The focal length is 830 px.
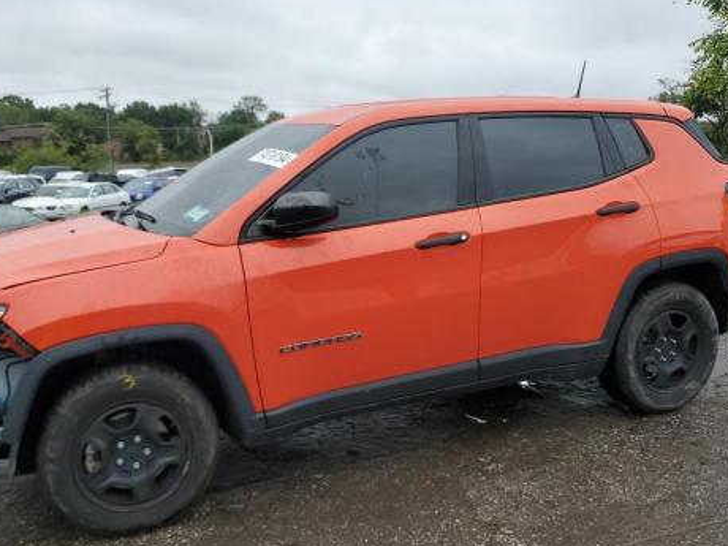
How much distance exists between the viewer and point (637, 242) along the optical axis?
4.51 m

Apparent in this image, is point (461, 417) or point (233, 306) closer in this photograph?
point (233, 306)

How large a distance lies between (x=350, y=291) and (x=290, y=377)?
1.53ft

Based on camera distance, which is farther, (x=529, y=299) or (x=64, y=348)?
(x=529, y=299)

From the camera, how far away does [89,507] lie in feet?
11.1

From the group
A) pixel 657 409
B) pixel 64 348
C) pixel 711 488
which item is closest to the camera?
pixel 64 348

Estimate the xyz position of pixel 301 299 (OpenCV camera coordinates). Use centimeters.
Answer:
(-27, 12, 361)

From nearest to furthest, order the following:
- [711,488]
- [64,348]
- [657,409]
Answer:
[64,348] → [711,488] → [657,409]

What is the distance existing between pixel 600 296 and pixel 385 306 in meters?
1.32

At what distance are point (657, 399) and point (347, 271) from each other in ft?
7.23

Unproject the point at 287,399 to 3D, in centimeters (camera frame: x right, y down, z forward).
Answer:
(-34, 57, 368)

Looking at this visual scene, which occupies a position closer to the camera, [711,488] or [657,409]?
[711,488]

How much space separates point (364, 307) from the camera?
3.75 meters

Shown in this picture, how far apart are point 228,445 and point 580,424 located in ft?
6.60

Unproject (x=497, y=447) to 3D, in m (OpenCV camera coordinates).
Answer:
(0.72, 0.94, 4.47)

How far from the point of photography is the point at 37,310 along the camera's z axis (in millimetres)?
3192

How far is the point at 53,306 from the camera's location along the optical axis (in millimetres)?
3214

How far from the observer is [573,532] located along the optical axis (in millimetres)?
3520

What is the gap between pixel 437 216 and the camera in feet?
13.1

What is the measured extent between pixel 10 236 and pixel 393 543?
239 cm

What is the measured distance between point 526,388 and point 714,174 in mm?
1727

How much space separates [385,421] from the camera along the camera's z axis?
16.0 ft

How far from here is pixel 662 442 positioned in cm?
451
